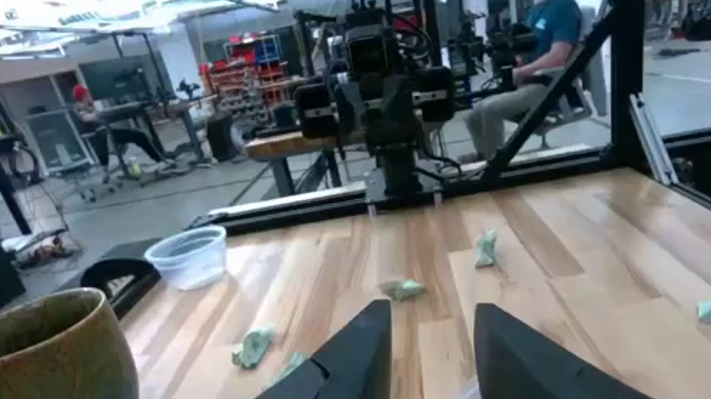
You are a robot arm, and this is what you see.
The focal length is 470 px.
In the wrist-mounted camera's picture, how far above or below the tool's aim does the green-brown mug appear (inches)? Reply in plain English. -> Should be 4.5 inches down.
I need to center on the green-brown mug. Shift left or right? Reply in plain English. -> Left, as far as I can tell.
